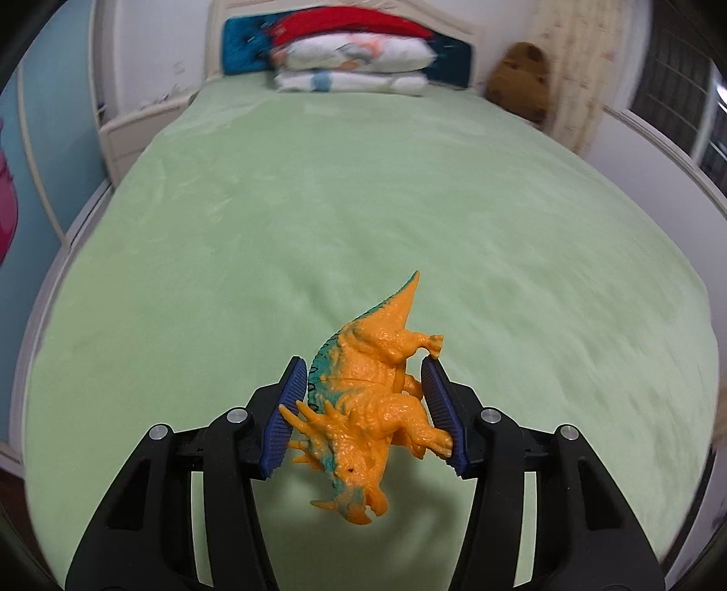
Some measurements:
[request] From the camera, how far is the orange toy dinosaur seen at (368, 400)?
(1) 57mm (2) 92mm (3) 35mm (4) 22mm
[reply] 2
[request] From the camera, how far is the spot at (543, 311)?
(1) 117mm (2) 234mm
[reply] 2
[request] Estimate the camera's range to the spot at (290, 124).
(1) 795mm (2) 1248mm (3) 506mm
[reply] 3
[request] the depth at the spot at (571, 321)?
(1) 764mm (2) 512mm (3) 343mm (4) 230mm
[reply] 4
[request] Distance from the orange toy dinosaur seen at (368, 400) to the spot at (264, 117)?
(1) 4916mm (2) 2565mm (3) 698mm (4) 1338mm
[reply] 3
[request] As seen in the photo, which lies farther from the camera: the spot at (246, 275) or the spot at (276, 363)?
(1) the spot at (246, 275) (2) the spot at (276, 363)
[reply] 1
[request] How far back from the lens is the spot at (264, 117)?
(1) 547mm (2) 1166mm
[reply] 1
[request] Give me the depth of the spot at (434, 522).
(1) 110mm (2) 205mm (3) 59mm
[reply] 1
